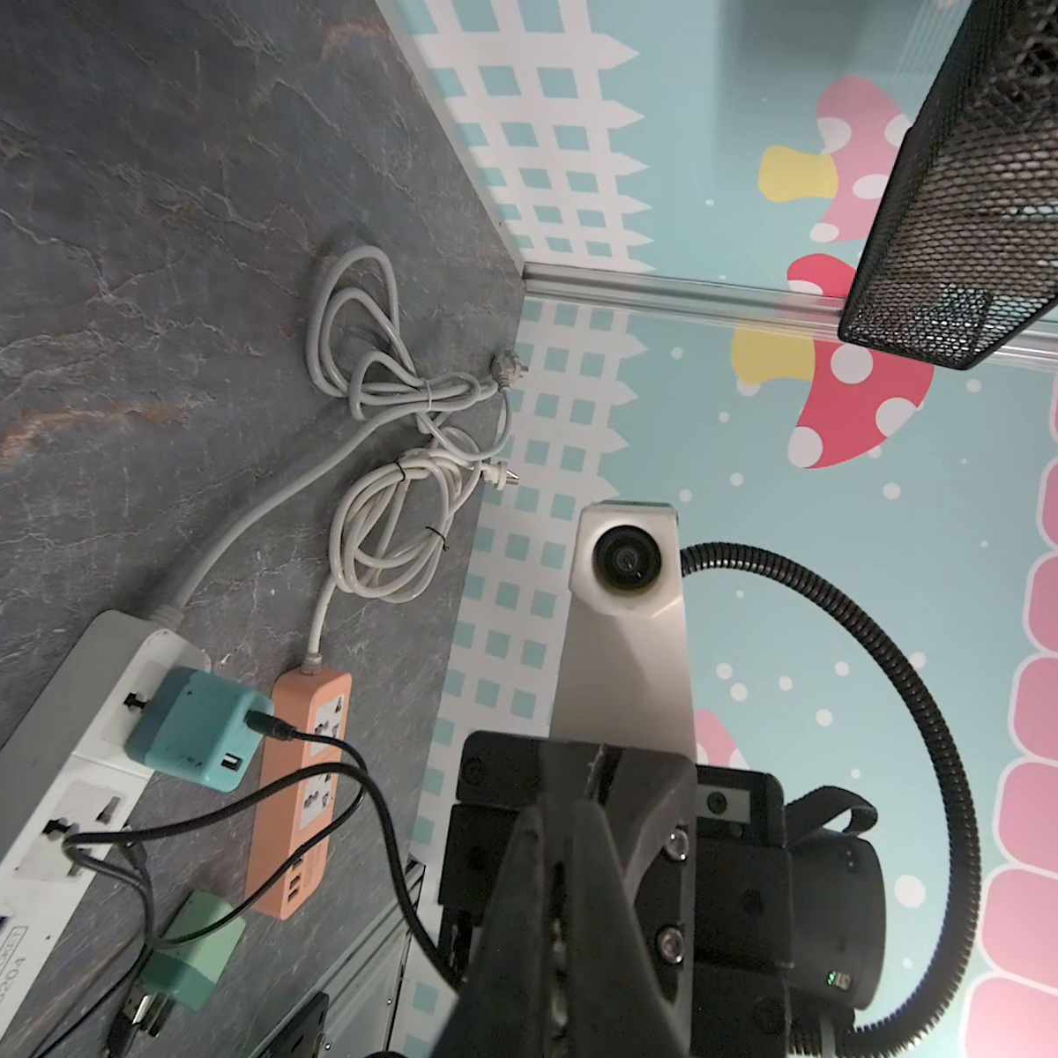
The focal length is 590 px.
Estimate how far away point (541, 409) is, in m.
0.79
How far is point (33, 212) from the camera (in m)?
0.22
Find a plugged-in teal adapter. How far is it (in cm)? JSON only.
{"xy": [192, 740], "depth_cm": 25.7}
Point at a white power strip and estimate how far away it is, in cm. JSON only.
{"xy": [63, 773], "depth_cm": 23.7}
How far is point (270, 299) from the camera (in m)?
0.34
